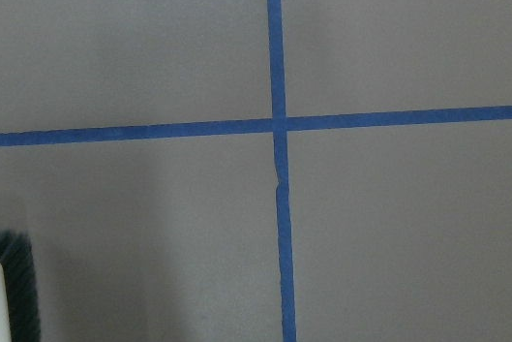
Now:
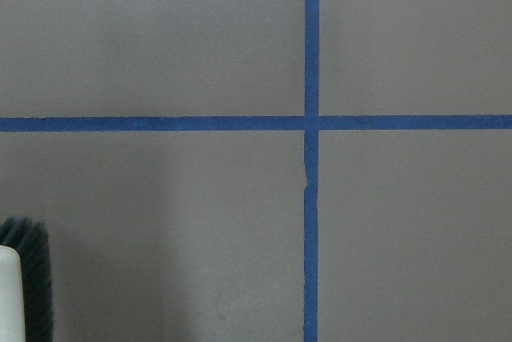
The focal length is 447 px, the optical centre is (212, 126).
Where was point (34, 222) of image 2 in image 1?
[17, 233]
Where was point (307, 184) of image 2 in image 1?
[278, 184]
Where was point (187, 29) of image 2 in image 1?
[156, 40]
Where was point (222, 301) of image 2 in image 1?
[202, 300]
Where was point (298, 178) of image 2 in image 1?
[270, 178]
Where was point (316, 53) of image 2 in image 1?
[281, 58]
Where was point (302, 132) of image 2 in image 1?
[271, 134]
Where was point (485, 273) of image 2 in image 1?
[454, 261]
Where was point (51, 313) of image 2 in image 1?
[38, 320]
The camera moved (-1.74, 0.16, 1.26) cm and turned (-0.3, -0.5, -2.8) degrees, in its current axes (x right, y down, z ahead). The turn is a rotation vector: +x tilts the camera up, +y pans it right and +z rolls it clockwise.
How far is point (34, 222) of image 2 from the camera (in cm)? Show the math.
Match in image 1: (17, 233)
Lens distortion: small
Without the rotation = (17, 233) rotated by (0.3, 0.5, 2.8) degrees = (17, 221)
Disparity in x = 17 - 34 = -17 px
Pixels from centre = 17 - 212 = -195 px
Depth = (focal length * move right - pixels from centre * move ahead) / disparity = (447 * (-1.74) - (-195) * 1.26) / (-17) = (-777.78 - (-245.7)) / (-17) = -532.08 / (-17) = 31.3 cm
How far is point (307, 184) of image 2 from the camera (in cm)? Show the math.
Match in image 1: (278, 184)
Lens distortion: small
Without the rotation = (278, 184) rotated by (0.3, 0.5, 2.8) degrees = (279, 185)
Disparity in x = 279 - 307 = -28 px
Pixels from centre = 279 - 212 = 67 px
Depth = (focal length * move right - pixels from centre * move ahead) / disparity = (447 * (-1.74) - 67 * 1.26) / (-28) = (-777.78 - 84.42) / (-28) = -862.2 / (-28) = 30.8 cm
